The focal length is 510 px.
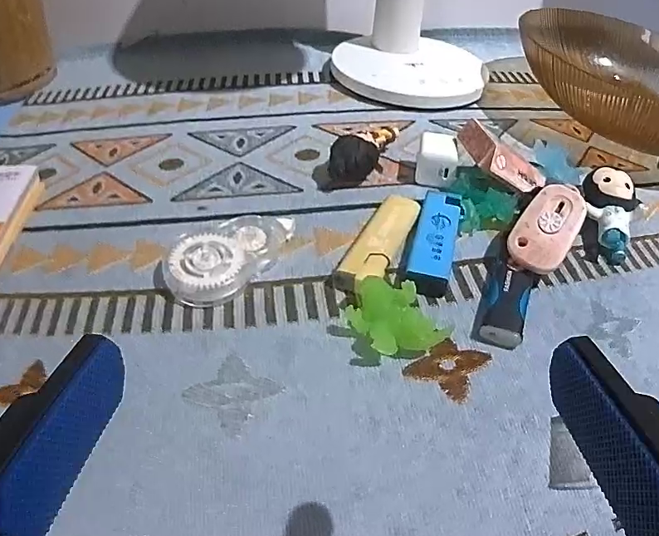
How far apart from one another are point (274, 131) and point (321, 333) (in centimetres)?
19.6

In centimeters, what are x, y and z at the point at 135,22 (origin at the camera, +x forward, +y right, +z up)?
(48.1, -21.4, 26.0)

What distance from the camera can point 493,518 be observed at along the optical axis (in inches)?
7.10

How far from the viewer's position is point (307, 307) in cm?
26.0

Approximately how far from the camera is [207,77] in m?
0.45

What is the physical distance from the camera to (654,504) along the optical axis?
64 millimetres

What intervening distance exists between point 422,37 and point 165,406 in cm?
46.3

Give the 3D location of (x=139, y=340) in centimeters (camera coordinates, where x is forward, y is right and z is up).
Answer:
(23.7, -9.3, -3.7)

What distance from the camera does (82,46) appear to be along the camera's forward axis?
48.6 centimetres

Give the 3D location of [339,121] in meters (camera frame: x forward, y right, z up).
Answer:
(0.401, 0.008, 0.118)

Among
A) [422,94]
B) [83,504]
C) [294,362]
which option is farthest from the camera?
[422,94]

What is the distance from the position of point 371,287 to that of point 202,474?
11.7 cm

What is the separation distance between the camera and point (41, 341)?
0.751 feet

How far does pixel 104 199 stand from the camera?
1.032ft

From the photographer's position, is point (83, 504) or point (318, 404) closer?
point (83, 504)

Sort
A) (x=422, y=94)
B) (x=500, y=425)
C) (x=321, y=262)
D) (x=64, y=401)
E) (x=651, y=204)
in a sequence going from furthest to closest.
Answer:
(x=422, y=94) → (x=651, y=204) → (x=321, y=262) → (x=500, y=425) → (x=64, y=401)

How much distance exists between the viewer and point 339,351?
241 millimetres

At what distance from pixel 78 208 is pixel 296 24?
0.34 m

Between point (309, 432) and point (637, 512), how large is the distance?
0.507ft

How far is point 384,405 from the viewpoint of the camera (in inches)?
8.67

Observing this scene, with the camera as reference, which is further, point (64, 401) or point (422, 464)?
point (422, 464)

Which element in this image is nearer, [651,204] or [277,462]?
[277,462]

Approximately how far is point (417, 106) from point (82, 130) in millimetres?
286
